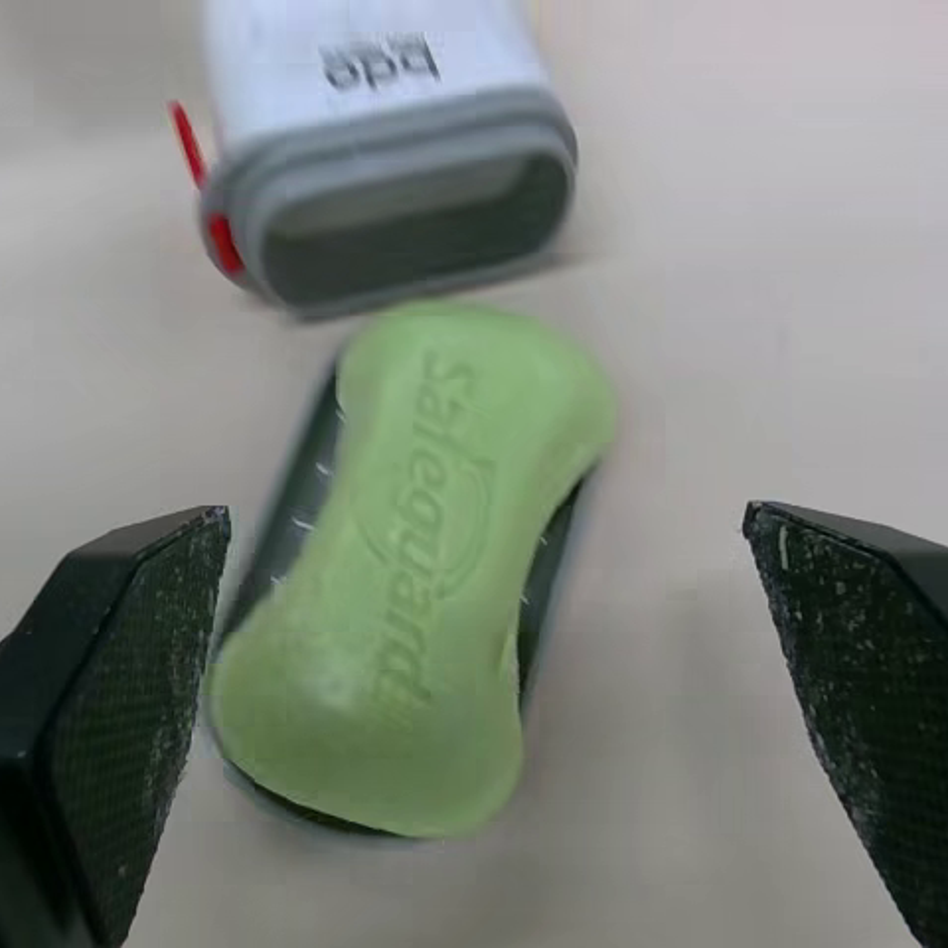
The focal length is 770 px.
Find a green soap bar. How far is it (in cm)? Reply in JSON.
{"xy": [362, 692], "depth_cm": 10.4}
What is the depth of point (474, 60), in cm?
13.7
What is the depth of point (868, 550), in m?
0.077
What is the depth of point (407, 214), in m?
0.145
